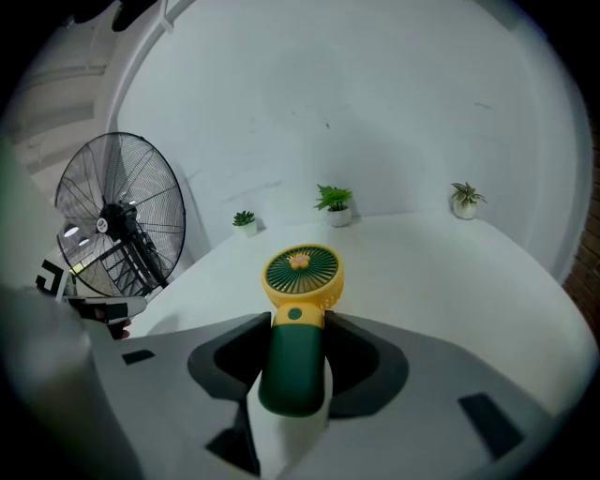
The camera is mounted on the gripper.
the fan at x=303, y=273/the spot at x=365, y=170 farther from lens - the spot at x=365, y=170
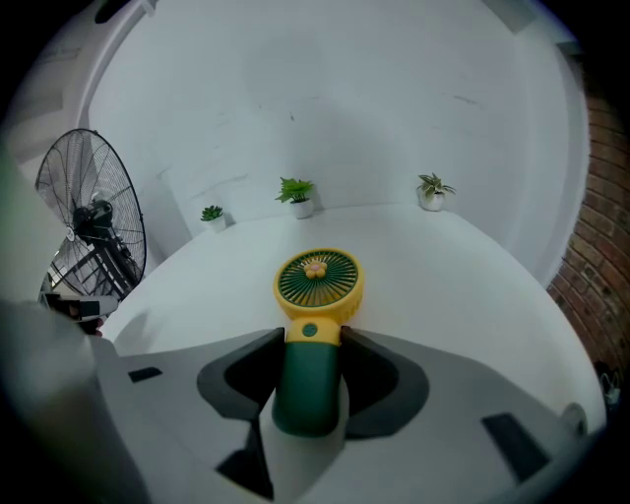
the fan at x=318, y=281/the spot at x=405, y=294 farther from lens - the spot at x=405, y=294
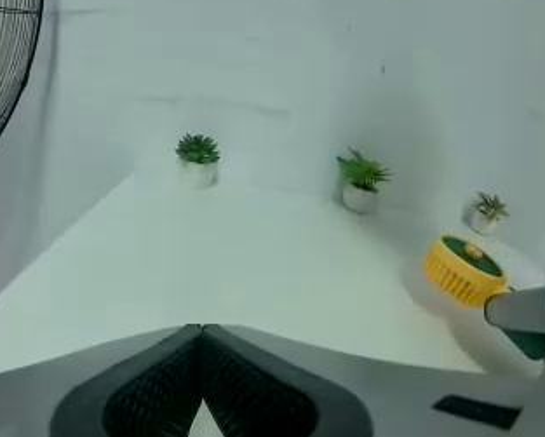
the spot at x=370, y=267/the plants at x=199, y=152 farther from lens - the plants at x=199, y=152
